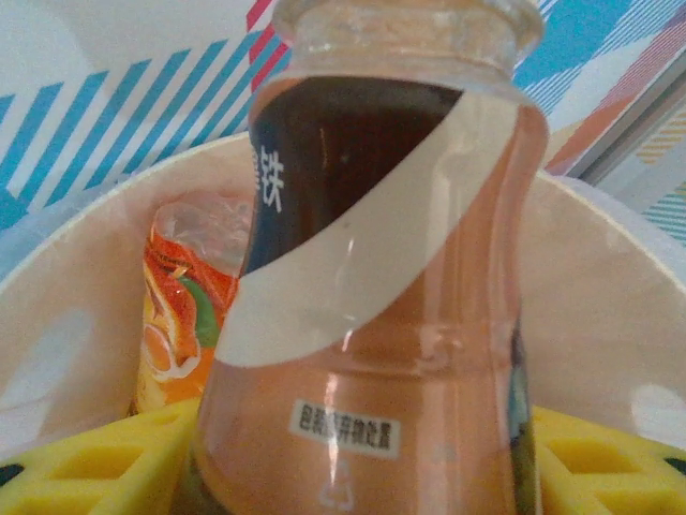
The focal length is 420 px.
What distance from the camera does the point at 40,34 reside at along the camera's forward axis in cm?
10.5

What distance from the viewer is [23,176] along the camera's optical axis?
0.436 feet

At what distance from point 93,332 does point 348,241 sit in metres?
0.134

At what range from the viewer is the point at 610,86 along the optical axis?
37.0 centimetres

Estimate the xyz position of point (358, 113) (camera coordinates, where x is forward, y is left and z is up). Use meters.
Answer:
(0.061, -0.003, 0.021)

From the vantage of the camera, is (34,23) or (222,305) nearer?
(34,23)

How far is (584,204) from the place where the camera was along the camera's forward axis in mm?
167

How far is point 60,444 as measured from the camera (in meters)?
0.067

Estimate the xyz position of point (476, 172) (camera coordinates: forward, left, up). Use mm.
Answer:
(60, -20, 12)

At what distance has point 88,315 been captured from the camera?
0.151 meters

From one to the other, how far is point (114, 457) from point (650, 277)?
0.605ft

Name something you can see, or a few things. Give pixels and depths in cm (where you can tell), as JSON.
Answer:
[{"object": "clear plastic bottle", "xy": [375, 322]}, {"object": "bin", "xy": [64, 322], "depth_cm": 14.2}, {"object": "orange-labelled bottle", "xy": [188, 300], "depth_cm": 15.3}]

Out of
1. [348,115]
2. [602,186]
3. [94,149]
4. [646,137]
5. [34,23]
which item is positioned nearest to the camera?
[348,115]

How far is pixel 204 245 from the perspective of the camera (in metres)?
0.152

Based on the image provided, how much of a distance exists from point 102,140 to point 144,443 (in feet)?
0.356

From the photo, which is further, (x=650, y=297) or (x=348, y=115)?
(x=650, y=297)

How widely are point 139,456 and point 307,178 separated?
0.166 feet

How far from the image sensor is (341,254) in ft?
0.201
